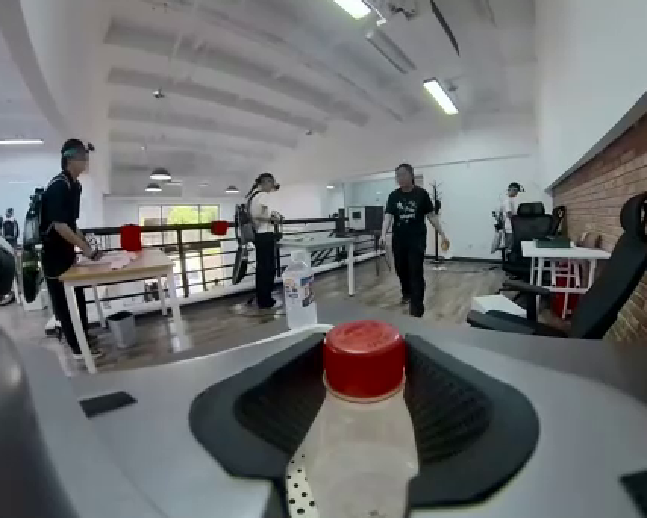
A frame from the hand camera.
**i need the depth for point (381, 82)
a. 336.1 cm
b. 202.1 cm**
a

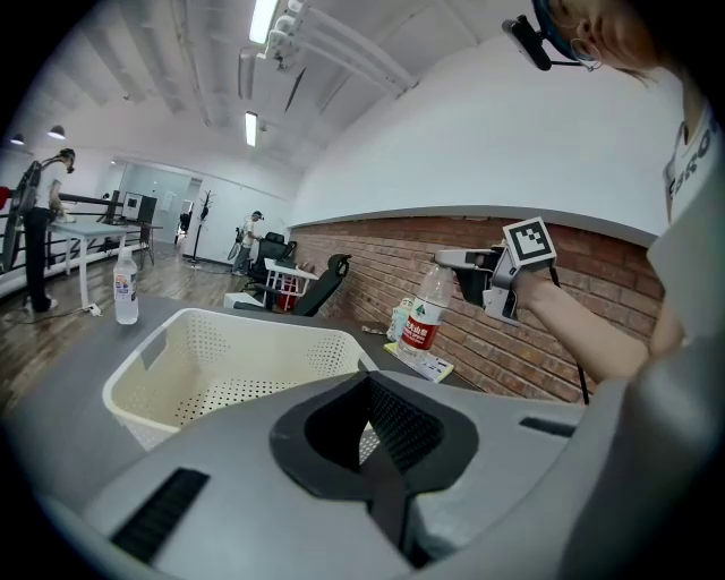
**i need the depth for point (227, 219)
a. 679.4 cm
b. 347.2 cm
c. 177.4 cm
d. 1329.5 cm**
b

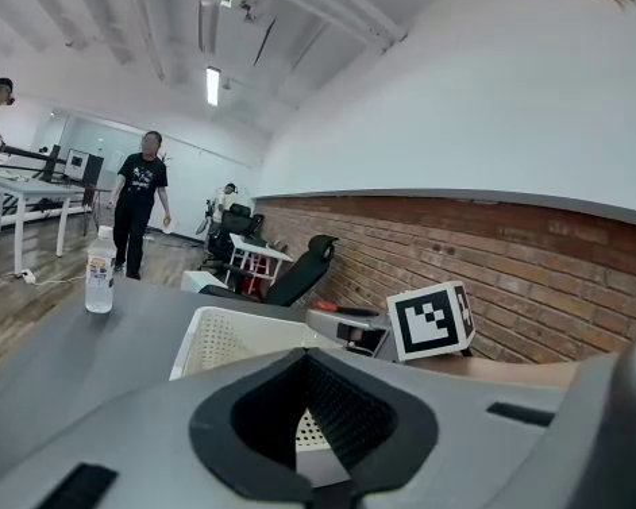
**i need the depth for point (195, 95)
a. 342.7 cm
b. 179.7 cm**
a

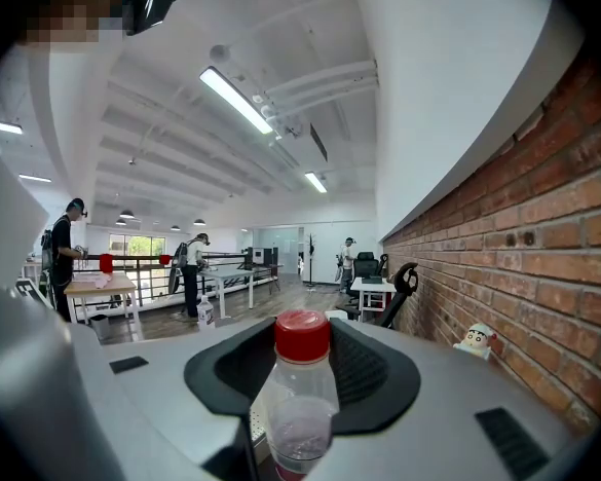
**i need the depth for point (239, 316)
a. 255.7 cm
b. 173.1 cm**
a

